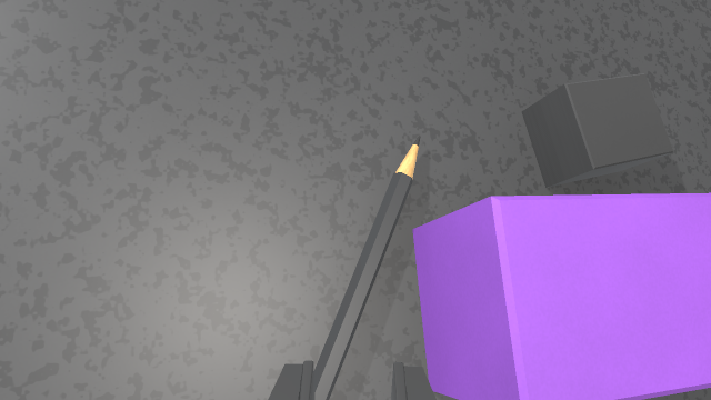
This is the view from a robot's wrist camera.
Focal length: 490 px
Work out how far the pencil seen at <363, 278> is from the point at <471, 31>.
(1) 6.8 cm
(2) 24.8 cm
(3) 16.1 cm
(4) 10.5 cm

4

Find the distance between the pencil seen at <363, 278> and the camera.
(1) 25.3 cm
(2) 14.4 cm

2

Tell me: the point at <602, 389> or the point at <181, 132>, which is nearer the camera?
(1) the point at <181, 132>
(2) the point at <602, 389>

2

the depth at the block seen at <568, 297>?
(1) 3.0 cm
(2) 21.8 cm
(3) 5.8 cm
(4) 11.3 cm

4

